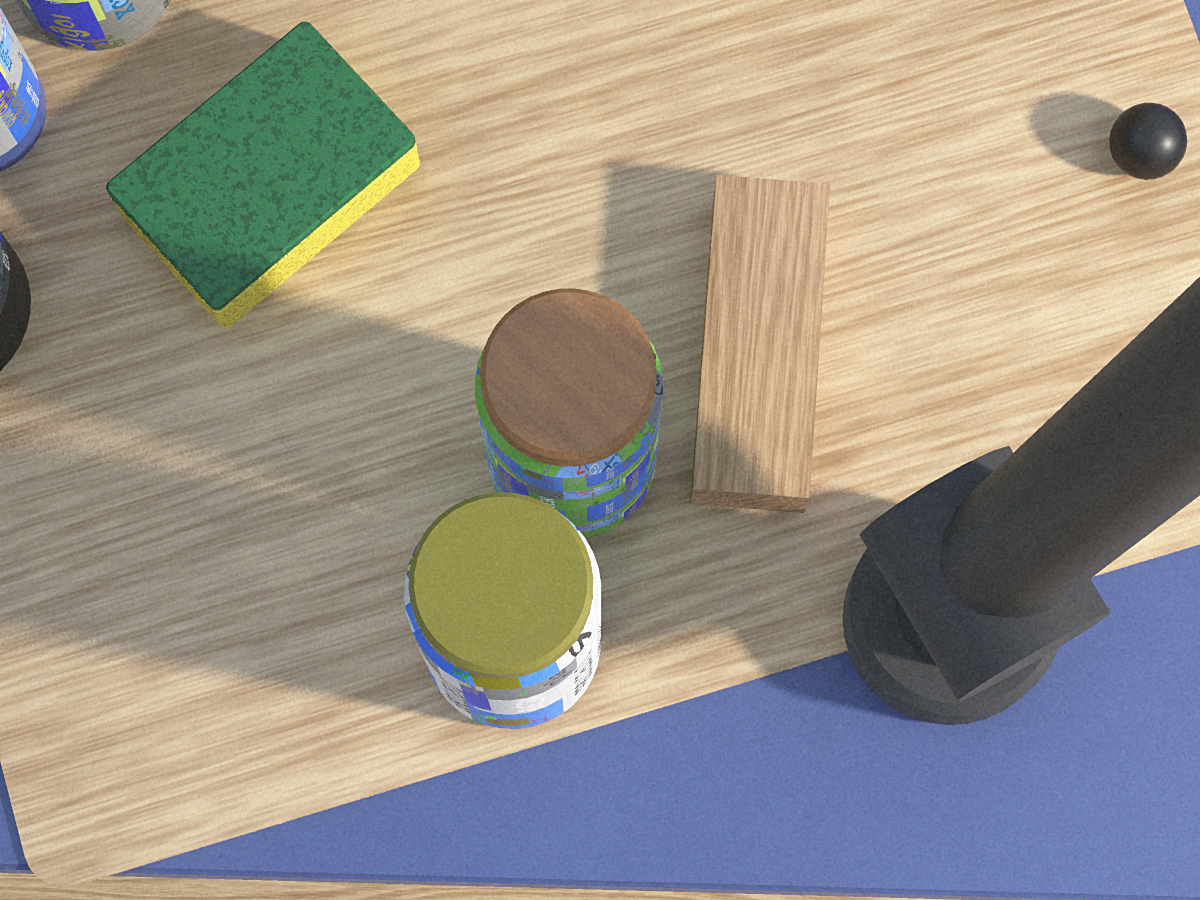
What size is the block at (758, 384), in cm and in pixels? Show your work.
Actual size ≈ 12.8 cm
Opposite edges: (749, 508), (774, 179)
Size in the image = √((774 - 749)² + (508 - 179)²) = 330 px
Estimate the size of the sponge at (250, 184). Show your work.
Actual size ≈ 10.5 cm
Opposite edges: (161, 260), (368, 86)
Size in the image = √((368 - 161)² + (260 - 86)²) = 270 px
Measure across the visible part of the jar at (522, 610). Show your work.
Actual size ≈ 6.7 cm
Opposite edges: (406, 610), (600, 610)
Size in the image = 600 - 406 = 194 px
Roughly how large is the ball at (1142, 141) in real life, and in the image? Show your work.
Actual size ≈ 3.0 cm
Opposite edges: (1109, 141), (1186, 141)
Size in the image = 1186 - 1109 = 77 px
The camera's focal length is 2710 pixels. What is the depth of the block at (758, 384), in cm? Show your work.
Distance = focal length × actual size / size in the image = 2710 × 12.8 / 330 = 105.1 cm
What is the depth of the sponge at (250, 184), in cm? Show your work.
Distance = focal length × actual size / size in the image = 2710 × 10.5 / 270 = 105.4 cm
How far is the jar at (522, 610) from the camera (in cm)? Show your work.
Distance = focal length × actual size / size in the image = 2710 × 6.7 / 194 = 93.6 cm
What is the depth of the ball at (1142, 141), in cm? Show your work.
Distance = focal length × actual size / size in the image = 2710 × 3.0 / 77 = 105.6 cm
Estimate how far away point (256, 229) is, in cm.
104.3
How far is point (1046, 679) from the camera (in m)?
1.040
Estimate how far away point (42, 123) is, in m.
1.084
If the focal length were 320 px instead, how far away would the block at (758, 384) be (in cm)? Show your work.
Distance = focal length × actual size / size in the image = 320 × 12.8 / 330 = 12.4 cm
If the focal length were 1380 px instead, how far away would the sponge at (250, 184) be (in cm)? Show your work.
Distance = focal length × actual size / size in the image = 1380 × 10.5 / 270 = 53.7 cm
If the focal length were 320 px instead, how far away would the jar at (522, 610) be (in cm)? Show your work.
Distance = focal length × actual size / size in the image = 320 × 6.7 / 194 = 11.1 cm
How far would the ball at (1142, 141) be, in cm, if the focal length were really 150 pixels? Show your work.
Distance = focal length × actual size / size in the image = 150 × 3.0 / 77 = 5.8 cm
